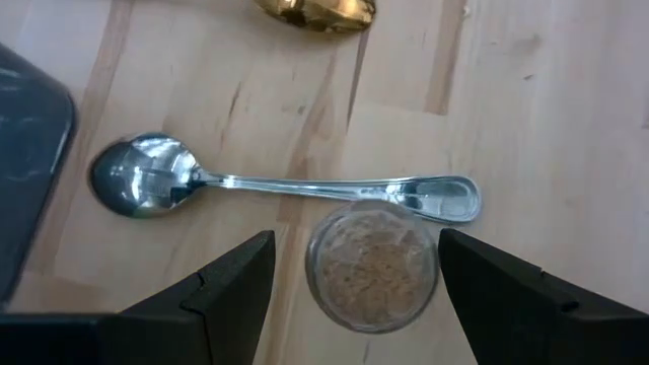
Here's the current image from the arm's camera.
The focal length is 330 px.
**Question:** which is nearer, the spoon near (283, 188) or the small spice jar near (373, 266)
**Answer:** small spice jar

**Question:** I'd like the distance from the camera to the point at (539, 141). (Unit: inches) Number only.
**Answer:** 5.8

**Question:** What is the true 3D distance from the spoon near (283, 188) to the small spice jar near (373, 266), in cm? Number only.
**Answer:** 6.7

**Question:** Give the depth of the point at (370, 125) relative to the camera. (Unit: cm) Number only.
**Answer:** 15.2

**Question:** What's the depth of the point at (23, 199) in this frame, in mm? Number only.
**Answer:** 140

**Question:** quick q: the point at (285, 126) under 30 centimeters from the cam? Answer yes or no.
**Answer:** Yes.

